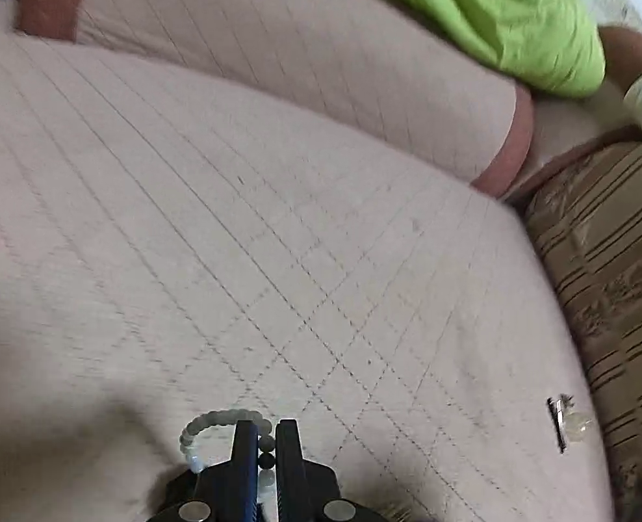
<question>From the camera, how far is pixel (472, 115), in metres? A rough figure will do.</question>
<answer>0.55 metres</answer>
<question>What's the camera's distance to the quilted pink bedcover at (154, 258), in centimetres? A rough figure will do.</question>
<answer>23 centimetres</answer>
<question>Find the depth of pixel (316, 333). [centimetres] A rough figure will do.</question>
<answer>27 centimetres</answer>
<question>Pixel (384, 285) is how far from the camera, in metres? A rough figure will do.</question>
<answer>0.34 metres</answer>
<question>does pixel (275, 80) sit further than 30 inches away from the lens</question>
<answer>no</answer>
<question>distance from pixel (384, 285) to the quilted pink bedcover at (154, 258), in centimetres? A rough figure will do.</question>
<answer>19 centimetres</answer>
